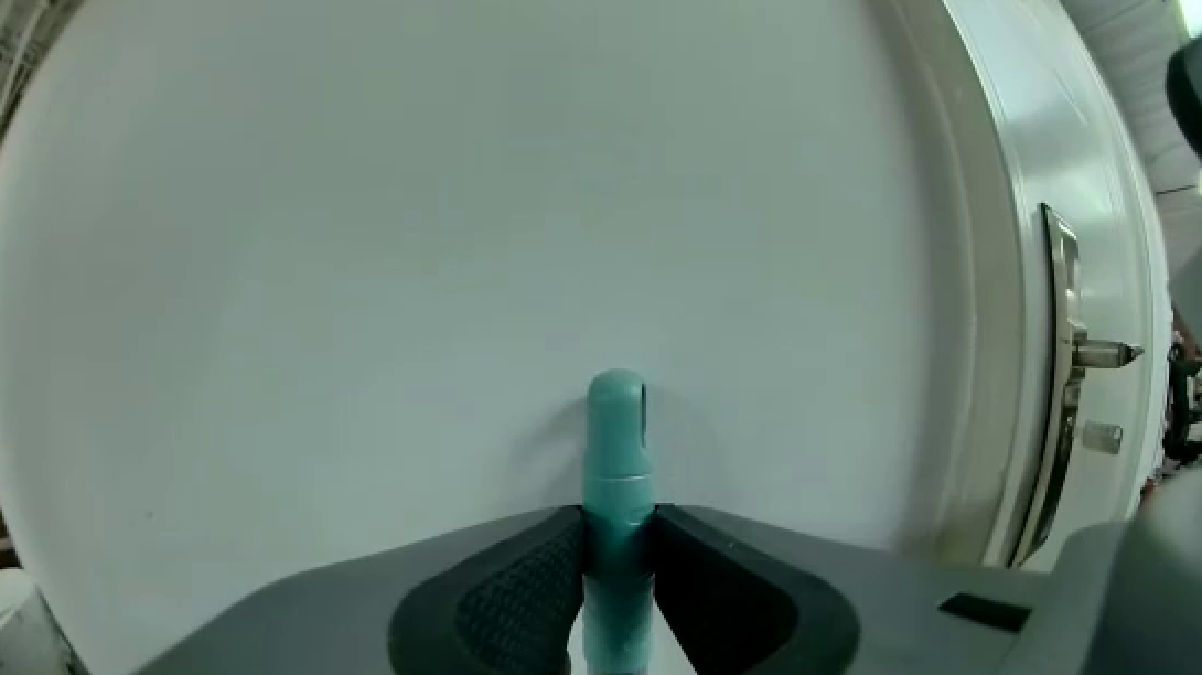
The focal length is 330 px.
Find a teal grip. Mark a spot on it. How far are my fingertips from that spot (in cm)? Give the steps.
Where the fingertips would meet: at (638, 500), depth ≈ 11.0 cm
Teal grip: at (618, 493), depth ≈ 9.2 cm
Forward = object depth - fingertip depth = 9.2 - 11.0 = -1.8 cm
Right of the fingertips ≈ -0.7 cm
Down from the fingertips ≈ -1.1 cm
Distance = sqrt(forward^2 + right^2 + down^2) = sqrt((-1.8)^2 + (-0.7)^2 + (-1.1)^2) = 2.2 cm
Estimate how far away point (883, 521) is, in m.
0.135
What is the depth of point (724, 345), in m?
0.122
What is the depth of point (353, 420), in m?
0.108
